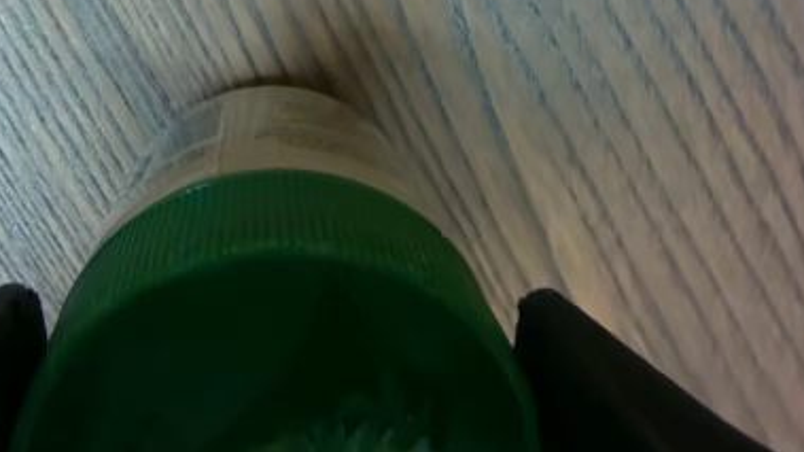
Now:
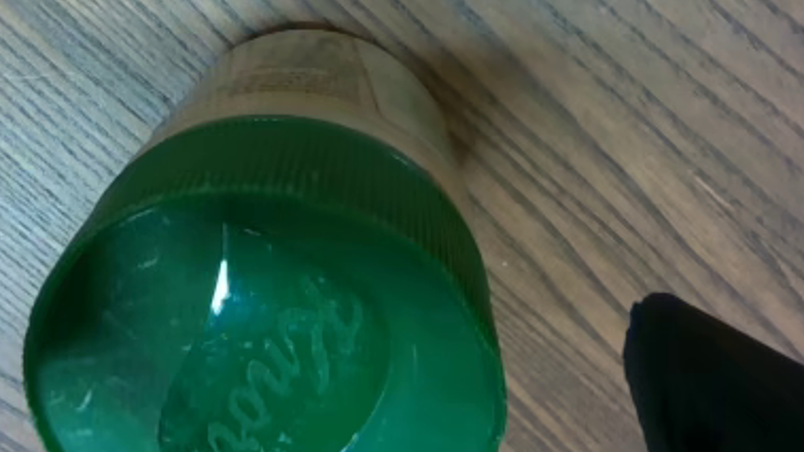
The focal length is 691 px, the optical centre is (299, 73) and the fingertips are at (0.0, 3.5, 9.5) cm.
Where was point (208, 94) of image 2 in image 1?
[251, 133]
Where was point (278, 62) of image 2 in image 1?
[321, 123]
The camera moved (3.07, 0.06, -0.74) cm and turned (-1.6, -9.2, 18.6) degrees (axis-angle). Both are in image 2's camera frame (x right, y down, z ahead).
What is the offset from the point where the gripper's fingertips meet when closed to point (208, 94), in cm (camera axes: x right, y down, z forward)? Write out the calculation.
Match in image 1: (251, 133)
Lens distortion: small
With the camera's turn undone = (251, 133) rotated by (1.6, 9.2, -18.6) degrees = (379, 108)
Parallax in x = 379 - 208 = 171 px
Pixels from centre = 379 - 299 = 80 px
Depth = (focal length × move right - pixels from centre × move ahead) / parallax = (691 × 3.07 - 80 × (-0.74)) / 171 = (2121.37 - (-59.2)) / 171 = 2180.57 / 171 = 12.8 cm
Right of the camera = (x - centre x) × depth / focal length = (208 - 299) × 12.8 / 691 = -1.7 cm
Down from the camera = (y - centre y) × depth / focal length = (94 - 73) × 12.8 / 691 = 0.4 cm
Offset = (right, down, depth) - fingertips = (-1.7, 0.4, 12.8) - (0.0, 3.5, 9.5) = (-1.7, -3.1, 3.3) cm
Would the fingertips close on that exact spot? no
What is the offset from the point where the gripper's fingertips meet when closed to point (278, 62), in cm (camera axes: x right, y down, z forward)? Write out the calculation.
Match in image 1: (321, 123)
Lens distortion: small
With the camera's turn undone = (321, 123) rotated by (1.6, 9.2, -18.6) degrees = (444, 77)
Parallax in x = 444 - 278 = 166 px
Pixels from centre = 444 - 299 = 145 px
Depth = (focal length × move right - pixels from centre × move ahead) / parallax = (691 × 3.07 - 145 × (-0.74)) / 166 = (2121.37 - (-107.3)) / 166 = 2228.67 / 166 = 13.4 cm
Right of the camera = (x - centre x) × depth / focal length = (278 - 299) × 13.4 / 691 = -0.4 cm
Down from the camera = (y - centre y) × depth / focal length = (62 - 73) × 13.4 / 691 = -0.2 cm
Offset = (right, down, depth) - fingertips = (-0.4, -0.2, 13.4) - (0.0, 3.5, 9.5) = (-0.4, -3.7, 3.9) cm
Would the fingertips close on that exact spot? no
